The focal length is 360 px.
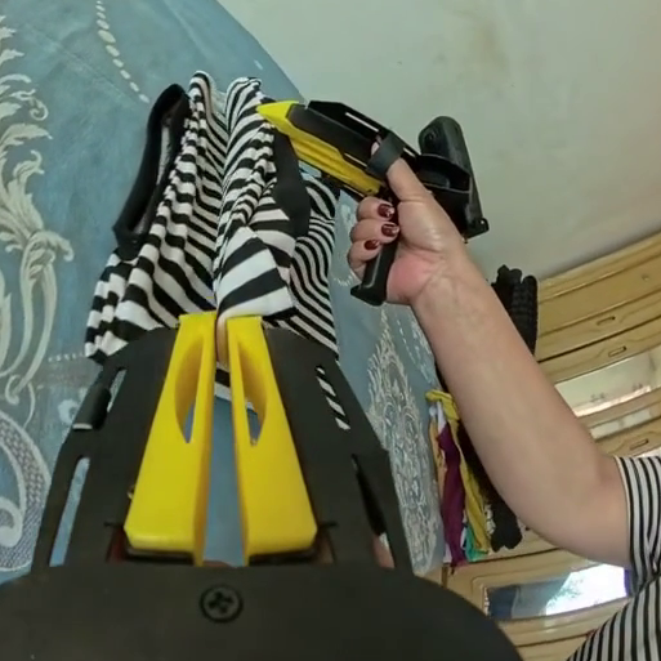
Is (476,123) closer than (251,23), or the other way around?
(251,23)

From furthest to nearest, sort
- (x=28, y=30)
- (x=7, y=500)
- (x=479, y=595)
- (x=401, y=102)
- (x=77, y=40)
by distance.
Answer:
(x=479, y=595)
(x=401, y=102)
(x=77, y=40)
(x=28, y=30)
(x=7, y=500)

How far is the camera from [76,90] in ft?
0.639

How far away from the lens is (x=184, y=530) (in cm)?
5.8

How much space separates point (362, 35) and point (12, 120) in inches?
32.48

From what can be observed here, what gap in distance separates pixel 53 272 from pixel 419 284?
261 millimetres

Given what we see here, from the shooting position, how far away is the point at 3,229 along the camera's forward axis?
12.9 centimetres

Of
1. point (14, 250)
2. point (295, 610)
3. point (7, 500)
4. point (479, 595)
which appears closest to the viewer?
point (295, 610)

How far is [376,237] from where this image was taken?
0.290 m

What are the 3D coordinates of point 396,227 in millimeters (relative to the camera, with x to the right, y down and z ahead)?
(55, -80, 286)

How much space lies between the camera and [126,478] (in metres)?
0.062

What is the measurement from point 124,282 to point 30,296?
5.4 centimetres

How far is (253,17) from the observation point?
601 millimetres

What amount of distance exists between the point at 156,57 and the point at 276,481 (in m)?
0.445

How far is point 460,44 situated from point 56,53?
916mm

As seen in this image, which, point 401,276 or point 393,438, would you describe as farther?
point 393,438

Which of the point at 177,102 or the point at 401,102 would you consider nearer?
the point at 177,102

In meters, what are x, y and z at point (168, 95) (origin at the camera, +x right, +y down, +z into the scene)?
(-0.130, -0.212, 0.260)

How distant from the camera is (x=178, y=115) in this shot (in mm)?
264

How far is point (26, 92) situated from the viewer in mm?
152

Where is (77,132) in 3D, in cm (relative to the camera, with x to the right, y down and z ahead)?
(-16.8, -14.5, 18.9)

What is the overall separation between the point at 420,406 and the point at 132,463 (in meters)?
0.815

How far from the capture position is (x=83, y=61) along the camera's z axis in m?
0.206
